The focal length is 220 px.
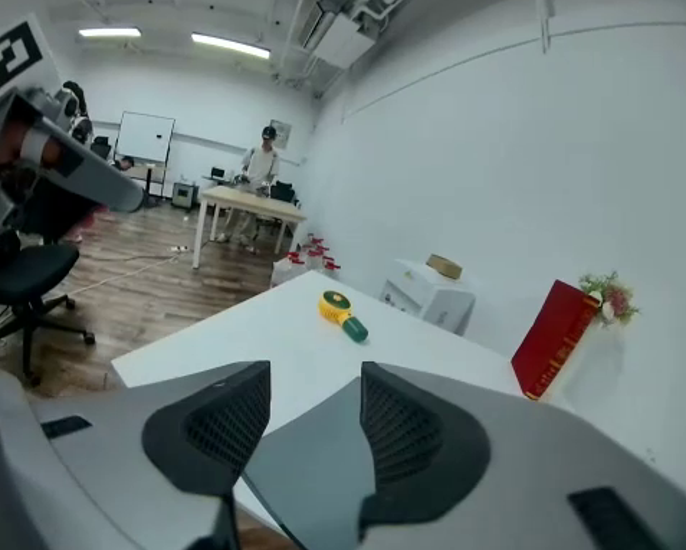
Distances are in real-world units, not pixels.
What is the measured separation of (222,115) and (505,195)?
15.907ft

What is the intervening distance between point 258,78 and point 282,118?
101.4 centimetres

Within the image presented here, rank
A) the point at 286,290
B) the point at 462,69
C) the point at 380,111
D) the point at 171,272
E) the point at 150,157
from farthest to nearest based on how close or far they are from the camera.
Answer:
the point at 150,157 → the point at 380,111 → the point at 171,272 → the point at 462,69 → the point at 286,290

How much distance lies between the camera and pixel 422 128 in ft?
4.325

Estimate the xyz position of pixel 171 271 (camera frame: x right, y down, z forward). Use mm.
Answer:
(-1572, -1, 1652)

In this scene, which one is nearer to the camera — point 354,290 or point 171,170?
point 354,290

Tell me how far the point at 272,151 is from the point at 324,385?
118.83 inches

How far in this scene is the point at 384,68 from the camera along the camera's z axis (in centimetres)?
181.8

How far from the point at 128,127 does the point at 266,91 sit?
9.645ft

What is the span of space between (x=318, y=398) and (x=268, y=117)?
504.4 cm

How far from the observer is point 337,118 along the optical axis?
2.886 meters

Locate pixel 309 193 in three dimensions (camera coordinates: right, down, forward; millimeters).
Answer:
(-560, -1414, 3575)

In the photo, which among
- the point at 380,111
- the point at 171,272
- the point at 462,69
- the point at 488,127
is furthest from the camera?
the point at 380,111

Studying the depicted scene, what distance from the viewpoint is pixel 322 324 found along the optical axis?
0.463m

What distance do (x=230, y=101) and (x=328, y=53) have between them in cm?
245.7

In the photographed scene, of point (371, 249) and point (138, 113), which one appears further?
point (138, 113)

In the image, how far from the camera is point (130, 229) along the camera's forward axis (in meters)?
1.926

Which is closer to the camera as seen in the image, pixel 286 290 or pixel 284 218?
pixel 286 290

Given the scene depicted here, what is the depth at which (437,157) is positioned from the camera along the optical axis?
1.185 m

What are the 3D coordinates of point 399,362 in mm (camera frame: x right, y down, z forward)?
(116, 178, 433)

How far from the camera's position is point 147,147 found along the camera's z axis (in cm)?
276.0

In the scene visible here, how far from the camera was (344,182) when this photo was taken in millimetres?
2365

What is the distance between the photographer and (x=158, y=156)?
9.658 ft
